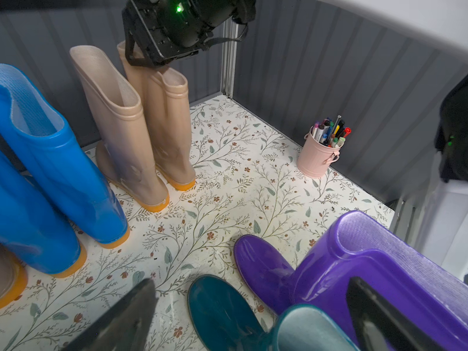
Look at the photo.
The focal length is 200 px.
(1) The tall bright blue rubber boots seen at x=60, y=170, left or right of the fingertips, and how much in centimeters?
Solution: left: 21.0 centimeters
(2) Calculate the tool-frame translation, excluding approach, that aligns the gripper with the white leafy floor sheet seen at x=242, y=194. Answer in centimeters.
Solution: left: 1.9 centimeters, then down: 18.5 centimeters
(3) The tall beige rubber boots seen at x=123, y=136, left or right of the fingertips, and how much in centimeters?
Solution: left: 17.2 centimeters
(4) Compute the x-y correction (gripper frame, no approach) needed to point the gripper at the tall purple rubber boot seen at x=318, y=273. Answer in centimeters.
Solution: right: 7.2 centimeters, then down: 9.1 centimeters
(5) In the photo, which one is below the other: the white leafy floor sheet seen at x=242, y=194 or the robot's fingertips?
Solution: the robot's fingertips
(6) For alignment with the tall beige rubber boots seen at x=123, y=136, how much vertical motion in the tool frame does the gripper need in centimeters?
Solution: up: 1.1 centimeters
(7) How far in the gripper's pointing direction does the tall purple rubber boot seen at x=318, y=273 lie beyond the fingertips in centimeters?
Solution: 7.8 centimeters
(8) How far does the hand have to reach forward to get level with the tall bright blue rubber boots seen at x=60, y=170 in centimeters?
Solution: 13.4 centimeters
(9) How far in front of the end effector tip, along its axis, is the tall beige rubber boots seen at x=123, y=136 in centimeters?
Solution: 20.0 centimeters
